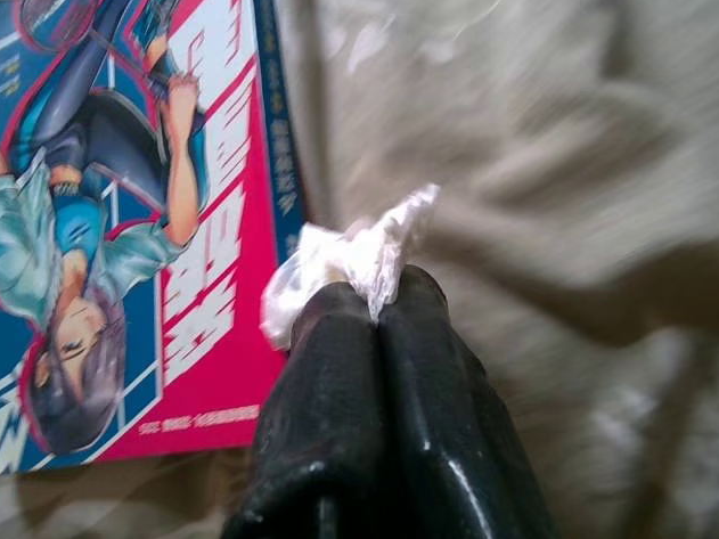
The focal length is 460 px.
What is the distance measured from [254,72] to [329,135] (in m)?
0.032

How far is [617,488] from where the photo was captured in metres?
0.120

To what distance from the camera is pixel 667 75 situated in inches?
4.28

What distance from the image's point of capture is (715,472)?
0.381ft

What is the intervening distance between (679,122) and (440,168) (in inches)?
2.22

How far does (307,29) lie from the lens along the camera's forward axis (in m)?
0.154

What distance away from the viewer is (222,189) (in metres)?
0.142

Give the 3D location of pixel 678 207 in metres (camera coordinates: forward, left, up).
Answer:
(0.102, -0.072, 0.014)

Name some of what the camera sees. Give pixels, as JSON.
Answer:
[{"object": "small crumpled clear plastic wrapper", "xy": [349, 252]}]

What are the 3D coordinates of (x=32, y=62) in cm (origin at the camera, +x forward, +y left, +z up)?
(20.2, 14.6, 9.2)

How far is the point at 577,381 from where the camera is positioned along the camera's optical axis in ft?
0.375

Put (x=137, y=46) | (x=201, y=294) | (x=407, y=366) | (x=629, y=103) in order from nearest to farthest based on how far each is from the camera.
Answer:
(x=407, y=366) → (x=629, y=103) → (x=201, y=294) → (x=137, y=46)

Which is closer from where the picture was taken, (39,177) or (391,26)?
(391,26)

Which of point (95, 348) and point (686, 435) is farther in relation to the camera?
point (95, 348)

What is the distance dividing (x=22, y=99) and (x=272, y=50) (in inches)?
5.16

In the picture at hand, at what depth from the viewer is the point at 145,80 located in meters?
0.170

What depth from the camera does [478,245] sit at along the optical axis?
11.5cm

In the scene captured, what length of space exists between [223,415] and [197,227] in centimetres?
5.8
